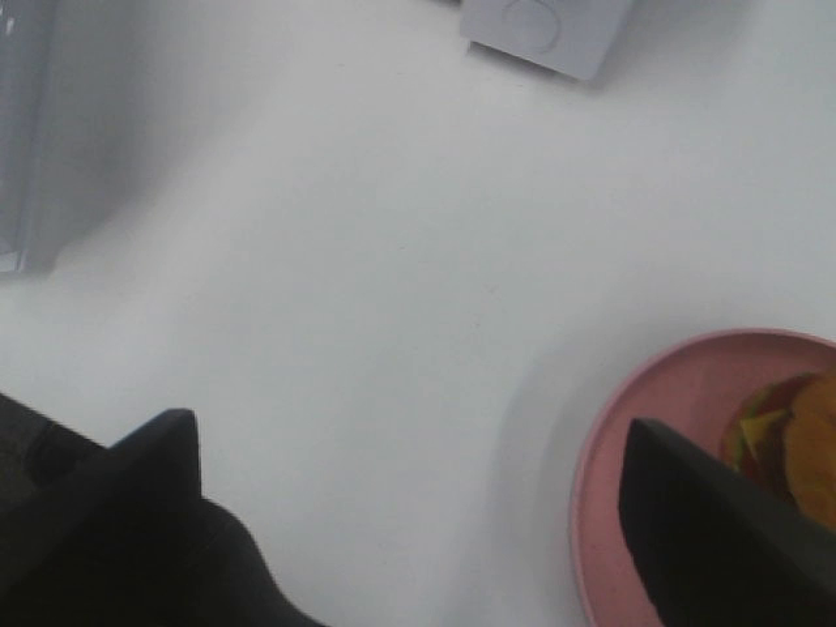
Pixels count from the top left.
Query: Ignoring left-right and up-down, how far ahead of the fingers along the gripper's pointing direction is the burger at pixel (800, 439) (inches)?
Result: 4.8
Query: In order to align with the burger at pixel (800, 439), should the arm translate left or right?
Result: right
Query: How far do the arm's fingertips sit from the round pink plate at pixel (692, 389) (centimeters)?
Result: 24.2
